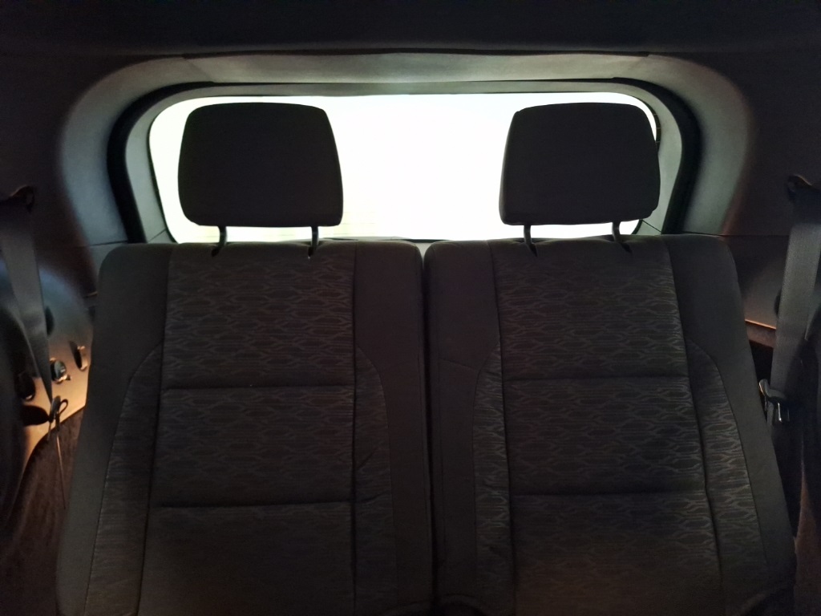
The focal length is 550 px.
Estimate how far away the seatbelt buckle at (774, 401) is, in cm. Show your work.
Endpoints: (767, 379), (779, 423)
True size ≈ 7.1 cm
Apparent size = √((779 − 767)² + (423 − 379)²) = 46 px
Distance = focal length × true size ÷ apparent size = 550 × 7.1 ÷ 46 = 84.9 cm
